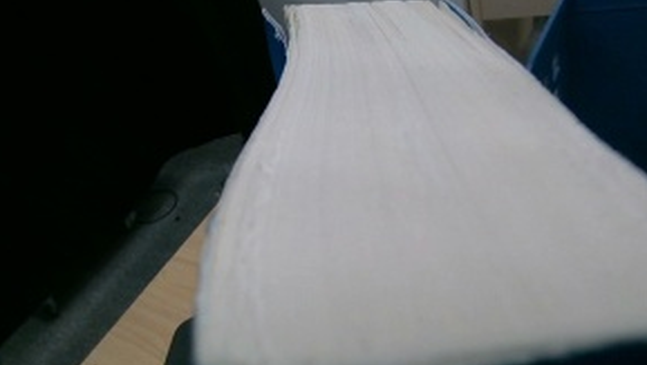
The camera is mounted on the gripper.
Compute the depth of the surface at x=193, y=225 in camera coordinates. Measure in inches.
Depth: 67.7 inches.
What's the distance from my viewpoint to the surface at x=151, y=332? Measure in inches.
It's 21.4 inches away.
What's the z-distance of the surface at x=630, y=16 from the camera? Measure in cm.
23.6 centimetres.
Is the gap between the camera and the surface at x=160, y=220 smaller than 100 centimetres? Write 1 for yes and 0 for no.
0
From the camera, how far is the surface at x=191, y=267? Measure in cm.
About 60.8 centimetres from the camera.
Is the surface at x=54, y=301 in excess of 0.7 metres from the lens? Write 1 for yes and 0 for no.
1
